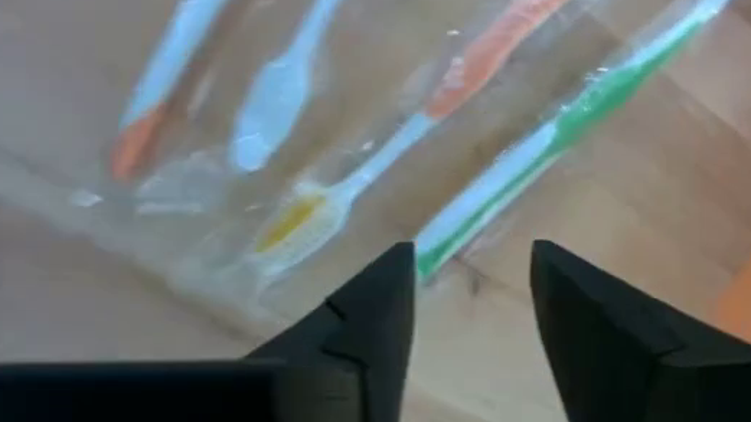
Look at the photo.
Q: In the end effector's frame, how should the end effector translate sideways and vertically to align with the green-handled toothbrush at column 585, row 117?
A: 3.7 centimetres to the right, 2.3 centimetres up
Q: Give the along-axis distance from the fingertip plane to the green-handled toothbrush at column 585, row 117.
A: 5.6 centimetres
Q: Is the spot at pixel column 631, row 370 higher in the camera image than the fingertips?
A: no
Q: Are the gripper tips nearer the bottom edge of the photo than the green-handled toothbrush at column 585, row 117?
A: yes
